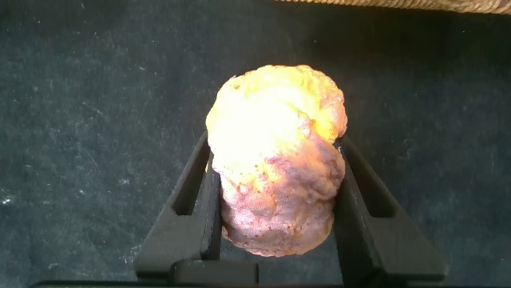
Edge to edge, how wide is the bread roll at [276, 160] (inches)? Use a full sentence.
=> A grasp on the bread roll at [276, 160] requires a jaw opening of about 1.7 in.
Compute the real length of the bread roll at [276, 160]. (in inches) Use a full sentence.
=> Based on the photo, the length of the bread roll at [276, 160] is estimated at 2.7 in.
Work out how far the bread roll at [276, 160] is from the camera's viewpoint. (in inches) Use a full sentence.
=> The picture puts the bread roll at [276, 160] at a depth of 3.2 in.
